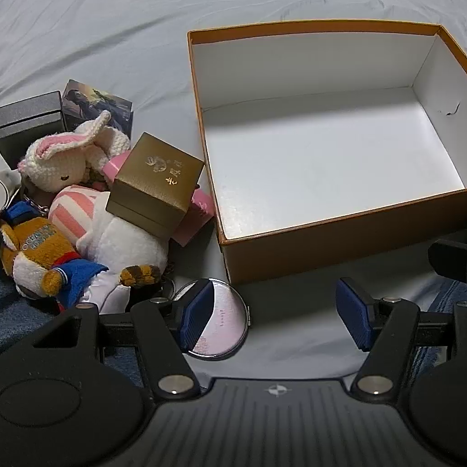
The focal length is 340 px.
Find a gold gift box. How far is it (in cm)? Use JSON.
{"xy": [156, 183], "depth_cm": 23.0}
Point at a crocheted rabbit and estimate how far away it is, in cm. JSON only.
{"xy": [62, 165], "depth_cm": 24.3}
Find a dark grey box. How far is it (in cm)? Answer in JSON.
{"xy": [25, 124], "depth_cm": 22.6}
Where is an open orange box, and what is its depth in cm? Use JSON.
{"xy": [370, 221], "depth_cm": 23.2}
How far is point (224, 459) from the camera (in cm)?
4.1
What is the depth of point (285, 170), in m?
0.359
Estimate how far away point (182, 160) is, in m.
0.250
